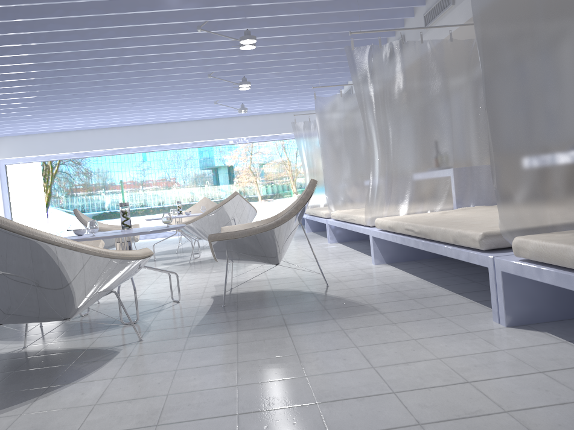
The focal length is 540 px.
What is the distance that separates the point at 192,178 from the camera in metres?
13.3

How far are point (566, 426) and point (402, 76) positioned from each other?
141 inches

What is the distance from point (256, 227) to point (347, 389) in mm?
1641

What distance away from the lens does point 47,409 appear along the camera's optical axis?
189 cm

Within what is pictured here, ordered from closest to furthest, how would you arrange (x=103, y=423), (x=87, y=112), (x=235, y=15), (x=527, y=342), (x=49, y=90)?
(x=103, y=423), (x=527, y=342), (x=235, y=15), (x=49, y=90), (x=87, y=112)

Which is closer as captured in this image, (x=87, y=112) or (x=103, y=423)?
(x=103, y=423)

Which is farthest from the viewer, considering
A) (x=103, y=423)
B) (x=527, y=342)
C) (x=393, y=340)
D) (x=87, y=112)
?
(x=87, y=112)

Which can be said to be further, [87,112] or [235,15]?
[87,112]

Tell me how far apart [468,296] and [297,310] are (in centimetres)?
96

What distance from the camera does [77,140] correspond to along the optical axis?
11.3 m

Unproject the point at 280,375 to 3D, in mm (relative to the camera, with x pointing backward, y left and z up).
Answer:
(-1992, 25, -596)

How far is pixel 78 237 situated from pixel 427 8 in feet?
13.6

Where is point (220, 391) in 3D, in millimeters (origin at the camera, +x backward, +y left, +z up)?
(-1893, 236, -622)

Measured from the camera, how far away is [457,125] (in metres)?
4.60

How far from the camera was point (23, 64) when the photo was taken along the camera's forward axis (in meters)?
6.13

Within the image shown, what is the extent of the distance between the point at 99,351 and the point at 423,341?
153 centimetres

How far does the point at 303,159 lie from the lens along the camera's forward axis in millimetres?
8970

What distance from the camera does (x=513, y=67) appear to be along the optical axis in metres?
2.34

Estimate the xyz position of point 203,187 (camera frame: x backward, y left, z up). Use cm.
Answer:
(-1332, 209, 68)

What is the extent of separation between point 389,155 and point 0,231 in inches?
127

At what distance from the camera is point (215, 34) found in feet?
17.9

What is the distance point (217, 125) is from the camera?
11554 millimetres

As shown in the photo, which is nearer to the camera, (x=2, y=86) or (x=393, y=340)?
(x=393, y=340)
